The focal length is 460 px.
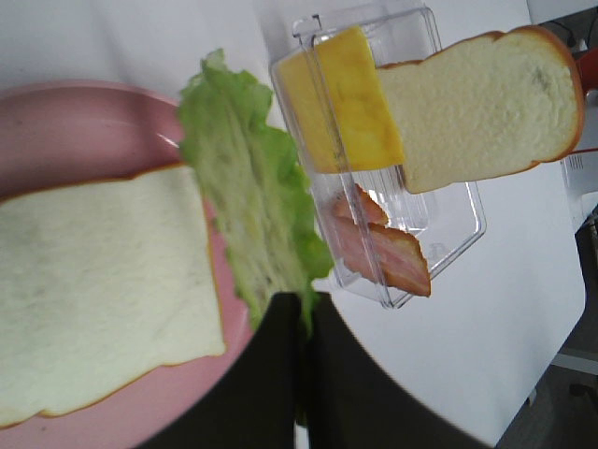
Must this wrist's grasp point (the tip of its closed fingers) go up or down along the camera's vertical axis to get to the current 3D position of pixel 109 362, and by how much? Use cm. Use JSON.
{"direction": "down", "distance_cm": 4.2}

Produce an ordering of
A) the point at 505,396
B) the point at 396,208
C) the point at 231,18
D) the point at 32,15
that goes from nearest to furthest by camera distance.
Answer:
the point at 32,15
the point at 231,18
the point at 396,208
the point at 505,396

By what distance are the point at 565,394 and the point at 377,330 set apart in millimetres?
2238

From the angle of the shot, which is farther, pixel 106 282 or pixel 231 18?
pixel 231 18

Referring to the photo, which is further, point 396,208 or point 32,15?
point 396,208

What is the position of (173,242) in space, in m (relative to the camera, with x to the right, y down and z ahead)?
(-0.064, 0.020, 0.237)

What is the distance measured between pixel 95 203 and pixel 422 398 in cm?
32.6

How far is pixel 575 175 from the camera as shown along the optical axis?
1662mm

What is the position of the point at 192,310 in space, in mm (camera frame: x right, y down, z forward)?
(-55, 56, 245)

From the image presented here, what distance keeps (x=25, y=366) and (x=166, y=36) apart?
0.184 meters

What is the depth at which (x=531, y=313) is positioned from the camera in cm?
53.6

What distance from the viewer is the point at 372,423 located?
6.4 cm

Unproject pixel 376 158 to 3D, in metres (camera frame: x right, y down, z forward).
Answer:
(0.046, -0.026, 0.269)

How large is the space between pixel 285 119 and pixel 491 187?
279 mm

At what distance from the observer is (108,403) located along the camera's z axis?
9.30 inches

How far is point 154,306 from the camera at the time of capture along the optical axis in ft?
0.752

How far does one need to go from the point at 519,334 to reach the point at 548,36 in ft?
1.134

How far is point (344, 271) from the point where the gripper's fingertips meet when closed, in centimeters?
22.7

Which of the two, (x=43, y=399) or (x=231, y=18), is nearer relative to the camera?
(x=43, y=399)

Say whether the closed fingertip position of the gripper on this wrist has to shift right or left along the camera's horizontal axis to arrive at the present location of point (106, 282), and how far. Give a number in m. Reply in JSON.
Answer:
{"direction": "left", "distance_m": 0.088}

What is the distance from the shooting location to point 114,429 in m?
0.237

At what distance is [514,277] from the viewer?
514 millimetres

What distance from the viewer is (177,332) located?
9.44 inches

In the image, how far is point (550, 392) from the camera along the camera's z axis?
6.702 ft

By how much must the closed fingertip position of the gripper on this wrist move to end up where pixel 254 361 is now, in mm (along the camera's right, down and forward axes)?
(-8, -3, -37)

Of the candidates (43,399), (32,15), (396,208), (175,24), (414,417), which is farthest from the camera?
(396,208)

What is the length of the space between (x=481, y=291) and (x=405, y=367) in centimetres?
13.4
